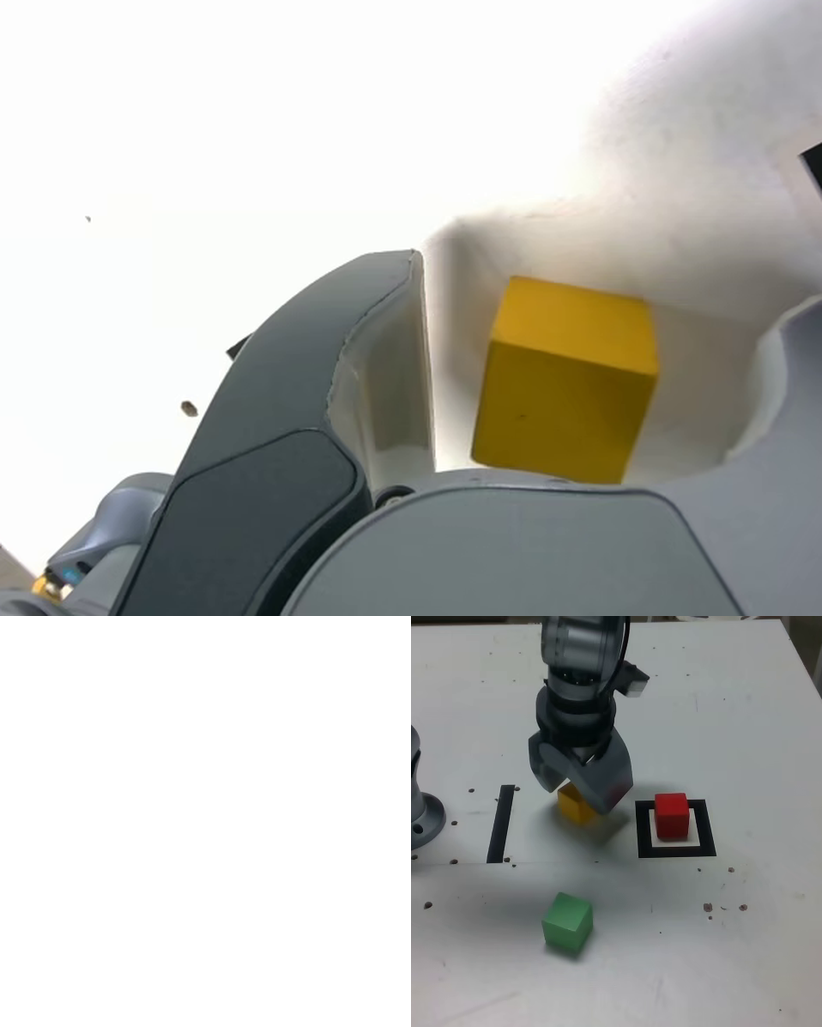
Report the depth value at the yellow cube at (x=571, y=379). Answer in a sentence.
That's 12.9 centimetres.
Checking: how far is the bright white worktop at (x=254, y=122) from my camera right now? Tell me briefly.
16.8 centimetres from the camera.
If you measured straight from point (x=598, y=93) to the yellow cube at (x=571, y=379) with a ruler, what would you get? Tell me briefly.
Best guess: 7.2 centimetres.
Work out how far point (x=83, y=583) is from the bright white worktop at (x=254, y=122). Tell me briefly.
Around 21.7 centimetres, point to point.
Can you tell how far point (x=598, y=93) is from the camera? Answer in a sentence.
It's roughly 13.6 centimetres from the lens.
